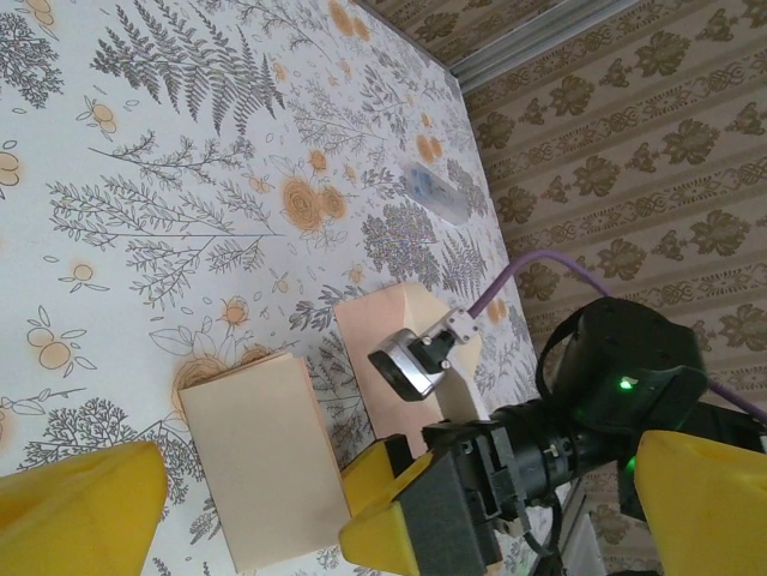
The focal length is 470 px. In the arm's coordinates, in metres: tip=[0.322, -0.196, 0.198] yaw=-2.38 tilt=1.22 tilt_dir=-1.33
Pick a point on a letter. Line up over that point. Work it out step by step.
Letter: pixel (264, 463)
Where the gripper would land: (35, 504)
Error right in the image ≈ 0.090 m
Error up in the image ≈ 0.023 m
Image right, in the arm's axes = (cos(yaw), sin(yaw)) = (cos(-2.38), sin(-2.38)) = (-0.724, -0.690)
Image up, in the arm's axes = (-sin(yaw), cos(yaw)) = (0.690, -0.724)
Move = error right × image right + error up × image up = 0.090 × (-0.724, -0.690) + 0.023 × (0.690, -0.724) = (-0.049, -0.079) m
Goal = tip + move = (0.322, -0.196) + (-0.049, -0.079) = (0.273, -0.275) m
Distance to move = √((-0.049)² + (-0.079)²) = 0.093 m
Lined up before the move (within 0.02 m)? 0.093 ≥ 0.02, so no
